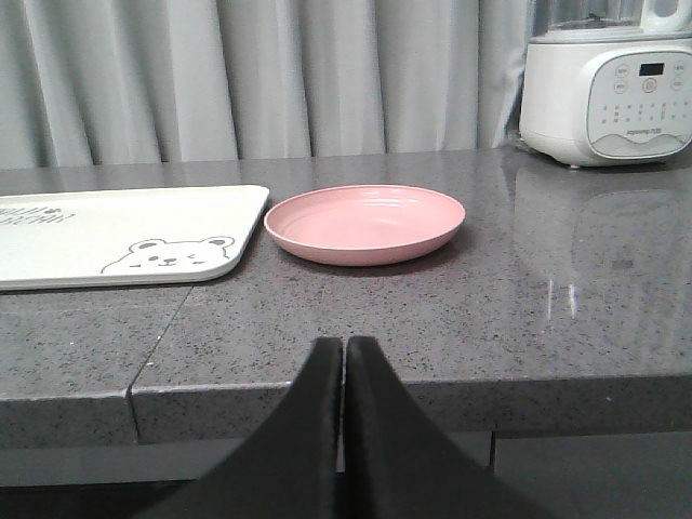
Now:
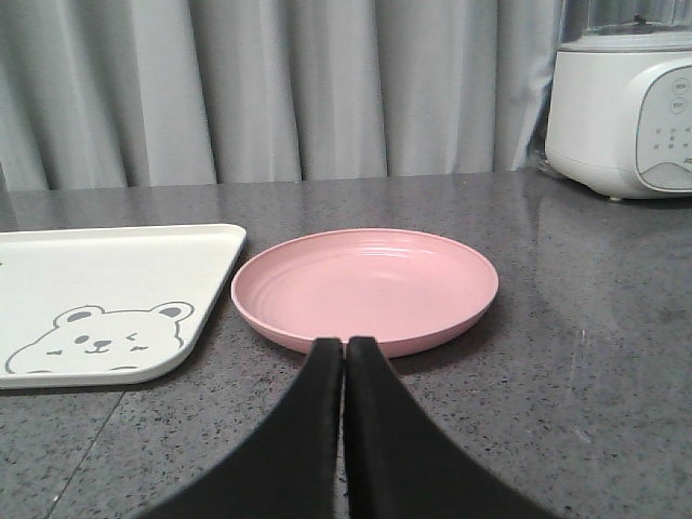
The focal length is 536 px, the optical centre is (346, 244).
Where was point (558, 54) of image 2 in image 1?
[529, 46]
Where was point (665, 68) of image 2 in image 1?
[609, 56]
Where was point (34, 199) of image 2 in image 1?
[82, 172]
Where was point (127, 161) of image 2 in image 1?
[161, 141]
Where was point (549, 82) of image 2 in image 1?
[523, 71]
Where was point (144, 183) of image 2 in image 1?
[176, 159]
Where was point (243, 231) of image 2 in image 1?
[267, 190]
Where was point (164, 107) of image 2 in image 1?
[194, 94]
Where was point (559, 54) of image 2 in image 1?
[529, 46]
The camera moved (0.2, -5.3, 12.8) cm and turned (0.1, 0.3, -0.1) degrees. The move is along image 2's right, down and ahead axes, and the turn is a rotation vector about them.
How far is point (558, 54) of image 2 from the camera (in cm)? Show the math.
Same point in image 1: (529, 46)
Lens distortion: small
With the camera's turn undone = (529, 46) rotated by (-0.1, -0.3, 0.1) degrees = (526, 48)
Disparity in x = 526 − 558 = -32 px
Pixels from centre = 526 − 346 = 180 px
Depth = (focal length × move right − pixels from centre × move ahead) / disparity = (536 × 0.2 − 180 × 12.8) / (-32) = (107.2 − 2304) / (-32) = -2196.8 / (-32) = 68.7 cm
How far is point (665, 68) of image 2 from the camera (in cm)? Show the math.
Same point in image 1: (609, 56)
Lens distortion: small
With the camera's turn undone = (609, 56) rotated by (-0.1, -0.3, 0.1) degrees = (606, 58)
Disparity in x = 606 − 665 = -59 px
Pixels from centre = 606 − 346 = 260 px
Depth = (focal length × move right − pixels from centre × move ahead) / disparity = (536 × 0.2 − 260 × 12.8) / (-59) = (107.2 − 3328) / (-59) = -3220.8 / (-59) = 54.6 cm
